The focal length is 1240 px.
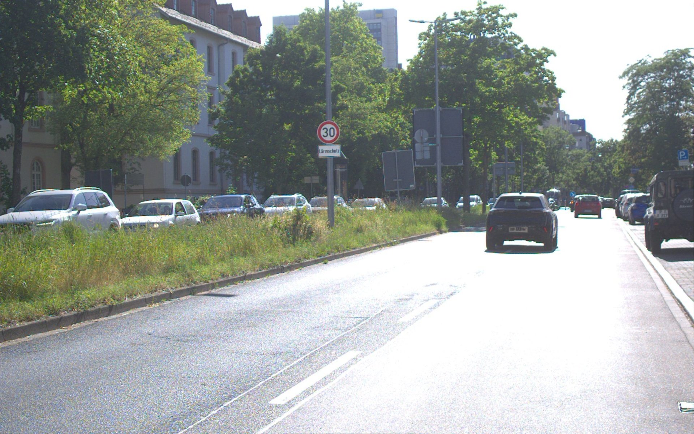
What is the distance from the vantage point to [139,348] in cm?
1228

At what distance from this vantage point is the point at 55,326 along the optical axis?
13464 millimetres

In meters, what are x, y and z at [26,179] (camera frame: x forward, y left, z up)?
(63.00, 16.19, 1.65)

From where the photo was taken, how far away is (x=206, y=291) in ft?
60.2

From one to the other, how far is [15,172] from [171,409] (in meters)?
55.5

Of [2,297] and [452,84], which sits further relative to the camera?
[452,84]

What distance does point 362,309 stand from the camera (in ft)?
53.5

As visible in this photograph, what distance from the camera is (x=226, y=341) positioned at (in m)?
12.7

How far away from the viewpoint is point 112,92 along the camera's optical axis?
5559 centimetres

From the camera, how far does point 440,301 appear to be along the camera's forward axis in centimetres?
1742

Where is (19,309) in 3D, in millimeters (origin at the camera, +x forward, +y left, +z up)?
(13306, 3492, -1037)

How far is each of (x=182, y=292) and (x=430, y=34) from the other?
166ft

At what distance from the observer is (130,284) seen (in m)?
16.6

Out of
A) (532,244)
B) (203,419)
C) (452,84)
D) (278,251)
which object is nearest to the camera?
(203,419)

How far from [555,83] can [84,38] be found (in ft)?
94.2

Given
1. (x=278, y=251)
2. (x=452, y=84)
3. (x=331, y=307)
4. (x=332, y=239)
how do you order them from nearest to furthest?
1. (x=331, y=307)
2. (x=278, y=251)
3. (x=332, y=239)
4. (x=452, y=84)

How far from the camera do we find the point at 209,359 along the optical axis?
11.5 m

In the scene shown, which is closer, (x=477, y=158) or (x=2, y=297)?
(x=2, y=297)

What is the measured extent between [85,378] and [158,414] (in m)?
1.82

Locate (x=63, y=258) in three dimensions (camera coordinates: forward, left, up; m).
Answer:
(15.12, 3.43, -0.56)

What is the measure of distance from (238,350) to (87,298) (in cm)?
364

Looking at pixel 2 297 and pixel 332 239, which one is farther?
pixel 332 239

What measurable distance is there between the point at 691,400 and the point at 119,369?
15.9 feet
